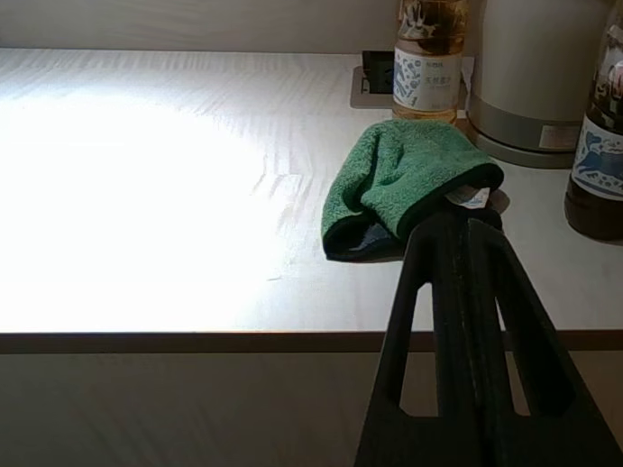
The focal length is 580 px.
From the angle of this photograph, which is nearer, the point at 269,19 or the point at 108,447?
the point at 108,447

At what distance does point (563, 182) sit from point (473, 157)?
0.349 ft

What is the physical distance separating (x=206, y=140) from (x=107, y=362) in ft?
0.87

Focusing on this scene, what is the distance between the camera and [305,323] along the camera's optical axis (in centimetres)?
38.6

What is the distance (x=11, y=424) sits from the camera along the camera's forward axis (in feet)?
1.48

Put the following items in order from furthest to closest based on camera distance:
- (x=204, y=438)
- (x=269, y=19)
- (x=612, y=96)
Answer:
(x=269, y=19)
(x=204, y=438)
(x=612, y=96)

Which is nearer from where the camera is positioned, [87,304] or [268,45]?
[87,304]

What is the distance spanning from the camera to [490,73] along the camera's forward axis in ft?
1.69

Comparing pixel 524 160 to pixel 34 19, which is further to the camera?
pixel 34 19

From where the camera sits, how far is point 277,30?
2.568 ft

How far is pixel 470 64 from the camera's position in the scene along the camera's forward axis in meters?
0.58

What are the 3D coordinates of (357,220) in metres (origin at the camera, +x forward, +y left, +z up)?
(0.441, -0.036, 0.010)

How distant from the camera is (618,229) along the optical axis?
41.6 cm

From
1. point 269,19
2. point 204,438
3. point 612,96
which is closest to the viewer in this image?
point 612,96

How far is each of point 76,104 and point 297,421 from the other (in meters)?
0.44

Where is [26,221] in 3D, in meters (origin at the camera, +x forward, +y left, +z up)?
(0.503, 0.219, 0.008)

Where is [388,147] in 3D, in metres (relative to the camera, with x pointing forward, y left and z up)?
(0.467, -0.062, 0.069)

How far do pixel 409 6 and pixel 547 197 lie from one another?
0.678 ft

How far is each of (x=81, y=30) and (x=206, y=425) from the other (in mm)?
586

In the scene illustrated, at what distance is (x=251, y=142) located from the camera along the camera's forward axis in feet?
1.94

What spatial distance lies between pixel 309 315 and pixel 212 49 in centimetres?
52.6

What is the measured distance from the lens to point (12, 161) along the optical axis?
58.5 cm

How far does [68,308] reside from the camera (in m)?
0.41
